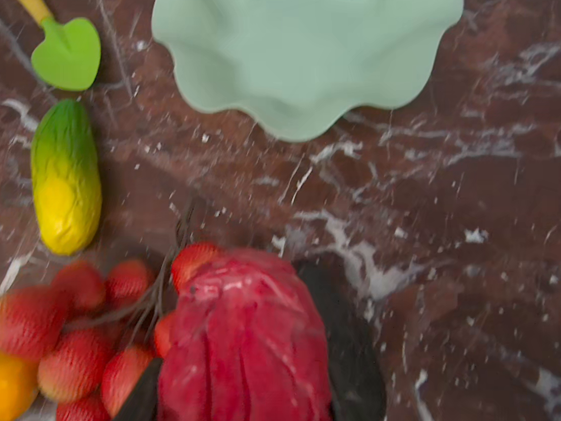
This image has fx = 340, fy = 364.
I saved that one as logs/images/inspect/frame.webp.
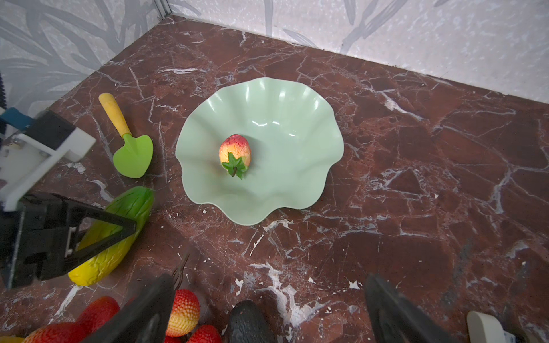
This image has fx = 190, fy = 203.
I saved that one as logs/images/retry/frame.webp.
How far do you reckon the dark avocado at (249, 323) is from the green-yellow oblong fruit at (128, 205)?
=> 20.3 cm
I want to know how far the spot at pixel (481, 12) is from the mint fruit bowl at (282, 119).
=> 35.0 cm
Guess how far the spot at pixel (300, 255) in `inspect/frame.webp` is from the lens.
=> 26.9 cm
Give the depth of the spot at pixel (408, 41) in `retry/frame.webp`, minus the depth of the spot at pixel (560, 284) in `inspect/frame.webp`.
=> 11.7 cm
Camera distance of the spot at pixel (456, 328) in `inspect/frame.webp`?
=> 25.7 cm
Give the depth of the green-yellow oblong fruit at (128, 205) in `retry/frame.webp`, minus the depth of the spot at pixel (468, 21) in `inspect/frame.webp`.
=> -5.9 cm
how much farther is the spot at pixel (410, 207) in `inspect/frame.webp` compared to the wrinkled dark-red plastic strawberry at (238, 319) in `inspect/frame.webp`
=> 19.2 cm
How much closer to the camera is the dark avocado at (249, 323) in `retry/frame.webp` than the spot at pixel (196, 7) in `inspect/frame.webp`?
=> 8.8 cm
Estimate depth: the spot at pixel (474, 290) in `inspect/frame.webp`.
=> 26.2 cm
